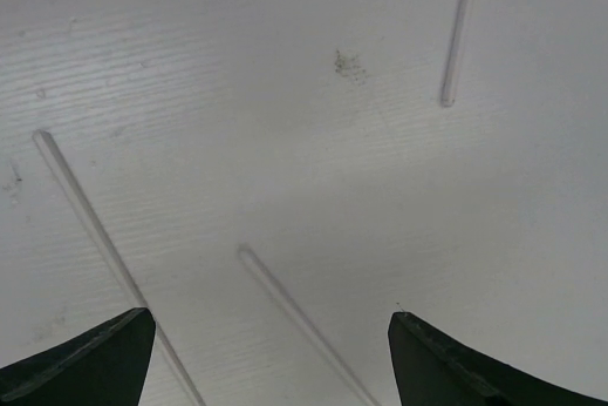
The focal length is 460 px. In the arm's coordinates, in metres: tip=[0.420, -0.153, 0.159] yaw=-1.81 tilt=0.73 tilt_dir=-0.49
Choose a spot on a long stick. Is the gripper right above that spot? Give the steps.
Long stick: at (49, 149)
Going straight down, the gripper lands at: (232, 258)
Offset right in the image ≈ -0.095 m
Offset up in the image ≈ 0.061 m
Image right, in the arm's axes = (cos(yaw), sin(yaw)) = (cos(-1.81), sin(-1.81)) = (-0.237, -0.972)
Image up, in the arm's axes = (-sin(yaw), cos(yaw)) = (0.972, -0.237)
Move = offset right × image right + offset up × image up = -0.095 × (-0.237, -0.972) + 0.061 × (0.972, -0.237) = (0.082, 0.078) m
New position = tip + move = (0.420, -0.153) + (0.082, 0.078) = (0.502, -0.075) m
Distance to move = √(0.082² + 0.078²) = 0.113 m
Lined up (within 0.02 m)? 0.113 ≥ 0.02, so no
